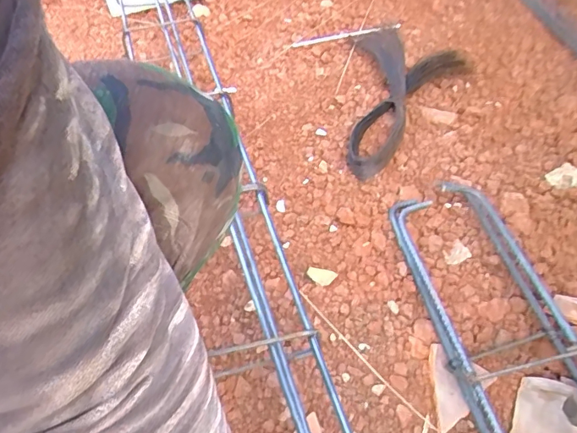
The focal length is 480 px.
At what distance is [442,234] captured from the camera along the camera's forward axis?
0.744m

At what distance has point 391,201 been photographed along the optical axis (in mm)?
779

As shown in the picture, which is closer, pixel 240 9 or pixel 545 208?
pixel 545 208

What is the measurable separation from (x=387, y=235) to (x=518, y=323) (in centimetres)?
21.5

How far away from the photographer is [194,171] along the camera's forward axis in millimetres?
265

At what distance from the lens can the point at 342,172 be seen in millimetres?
821

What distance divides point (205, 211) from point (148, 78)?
8.1 centimetres

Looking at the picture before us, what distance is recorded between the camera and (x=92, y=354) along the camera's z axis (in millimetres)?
190

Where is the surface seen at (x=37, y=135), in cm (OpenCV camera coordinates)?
(-9.0, -2.9, 17.4)

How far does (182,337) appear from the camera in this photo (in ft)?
0.804

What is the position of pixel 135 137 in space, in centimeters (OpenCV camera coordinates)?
(-8.0, -4.1, 25.3)

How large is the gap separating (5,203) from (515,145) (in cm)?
90.2

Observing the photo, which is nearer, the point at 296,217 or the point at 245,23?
the point at 296,217

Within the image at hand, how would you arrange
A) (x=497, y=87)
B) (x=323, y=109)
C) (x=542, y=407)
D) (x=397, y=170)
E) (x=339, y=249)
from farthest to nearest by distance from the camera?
(x=497, y=87), (x=323, y=109), (x=397, y=170), (x=339, y=249), (x=542, y=407)

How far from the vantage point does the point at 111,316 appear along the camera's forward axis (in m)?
0.197

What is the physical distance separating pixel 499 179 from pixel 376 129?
0.230m

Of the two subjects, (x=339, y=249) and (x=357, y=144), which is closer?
(x=339, y=249)

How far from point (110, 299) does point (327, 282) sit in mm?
514

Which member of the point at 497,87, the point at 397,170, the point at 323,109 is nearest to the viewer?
the point at 397,170

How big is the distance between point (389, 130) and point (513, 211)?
0.253 m

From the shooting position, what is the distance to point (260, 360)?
0.619 meters

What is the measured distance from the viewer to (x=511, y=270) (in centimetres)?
69.5

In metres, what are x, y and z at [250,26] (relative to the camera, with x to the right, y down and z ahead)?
(-0.088, -0.444, 1.131)
